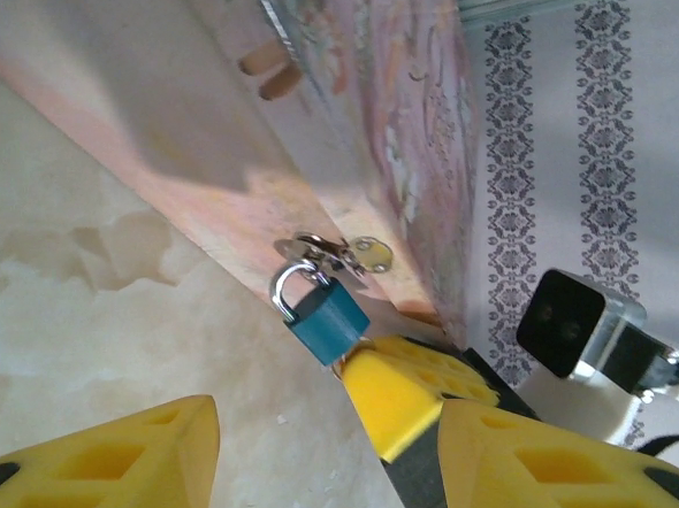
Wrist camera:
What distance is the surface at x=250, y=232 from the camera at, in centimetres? 16.1
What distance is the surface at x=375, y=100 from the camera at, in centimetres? 13.4
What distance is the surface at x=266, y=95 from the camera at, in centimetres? 10.0
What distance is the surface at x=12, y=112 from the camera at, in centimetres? 11.9
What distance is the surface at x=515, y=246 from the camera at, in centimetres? 71.9
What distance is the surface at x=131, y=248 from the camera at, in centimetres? 15.4
